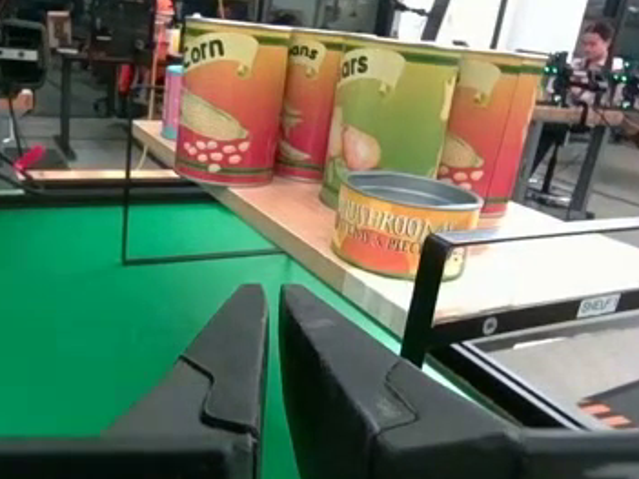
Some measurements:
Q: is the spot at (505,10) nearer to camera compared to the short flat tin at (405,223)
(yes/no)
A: no
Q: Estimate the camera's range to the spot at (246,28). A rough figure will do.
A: That's 13 inches.
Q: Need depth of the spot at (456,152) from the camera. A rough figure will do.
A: About 14 inches from the camera.
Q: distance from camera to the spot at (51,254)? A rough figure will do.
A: 22 inches.
